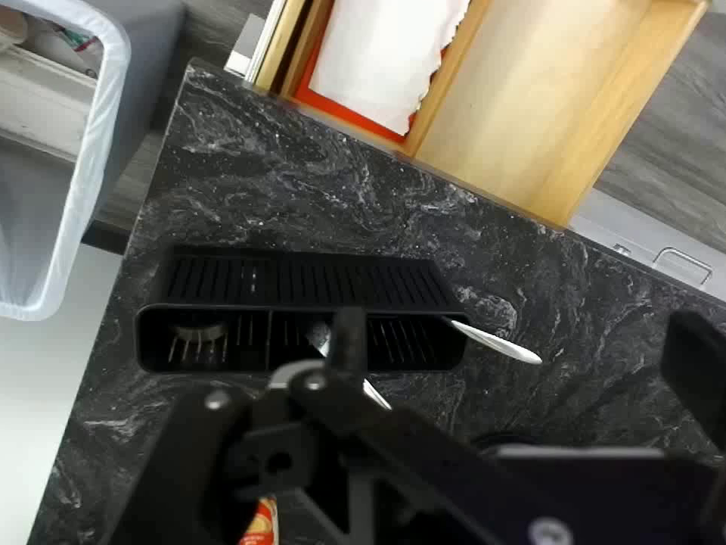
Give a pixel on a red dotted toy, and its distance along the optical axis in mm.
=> not in this picture
Please estimate how far the spot at (x=373, y=107) lies from the spot at (x=537, y=271). Answer in mm. Digits only.
=> 256
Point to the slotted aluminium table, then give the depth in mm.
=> not visible
